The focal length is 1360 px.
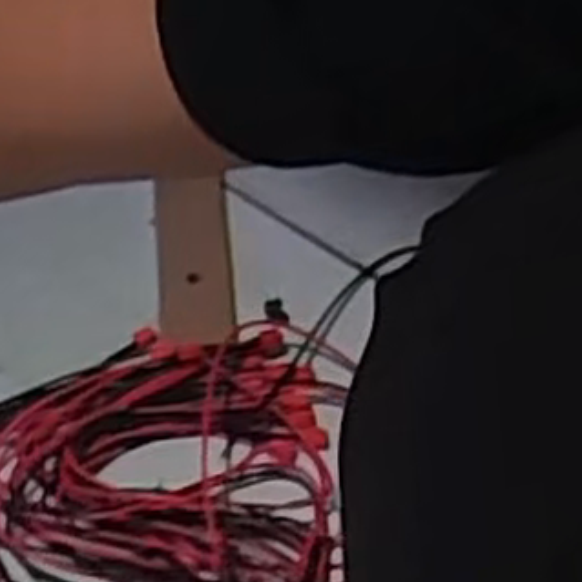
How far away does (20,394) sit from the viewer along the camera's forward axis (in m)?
0.759

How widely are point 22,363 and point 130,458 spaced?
91 millimetres

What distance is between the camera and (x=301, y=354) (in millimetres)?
770

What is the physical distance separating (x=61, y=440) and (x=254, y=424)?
10.5 cm

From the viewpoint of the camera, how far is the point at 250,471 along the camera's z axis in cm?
73.1

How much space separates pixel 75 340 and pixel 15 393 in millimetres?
45

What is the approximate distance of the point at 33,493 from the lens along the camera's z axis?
2.346 feet

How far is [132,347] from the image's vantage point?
0.769 m

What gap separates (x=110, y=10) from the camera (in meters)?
0.285

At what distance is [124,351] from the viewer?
2.529 feet

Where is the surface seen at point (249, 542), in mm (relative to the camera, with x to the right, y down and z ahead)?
(-22, 129, 706)

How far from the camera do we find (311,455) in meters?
0.740

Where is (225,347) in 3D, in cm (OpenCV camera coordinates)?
(-3.7, 3.1, 76.4)

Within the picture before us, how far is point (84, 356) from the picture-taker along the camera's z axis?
2.549 ft

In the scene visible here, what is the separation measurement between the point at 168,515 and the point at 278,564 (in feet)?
0.203

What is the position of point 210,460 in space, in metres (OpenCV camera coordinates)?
(-0.043, 0.090, 0.733)
